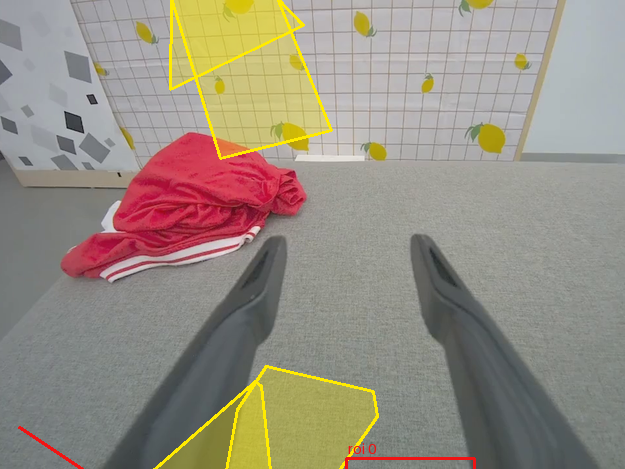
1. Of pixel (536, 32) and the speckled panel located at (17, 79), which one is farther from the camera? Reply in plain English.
The speckled panel located at (17, 79) is the more distant one.
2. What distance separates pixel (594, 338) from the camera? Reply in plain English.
211mm from the camera.
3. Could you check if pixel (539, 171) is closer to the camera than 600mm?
yes
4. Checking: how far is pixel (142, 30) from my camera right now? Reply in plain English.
The depth is 852mm.
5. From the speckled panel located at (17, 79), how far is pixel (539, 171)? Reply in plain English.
About 1429mm, straight-line.
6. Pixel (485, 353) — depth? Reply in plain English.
Roughly 63mm.
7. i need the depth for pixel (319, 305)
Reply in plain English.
Looks like 260mm.
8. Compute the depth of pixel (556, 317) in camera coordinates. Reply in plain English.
The camera is 226mm from pixel (556, 317).
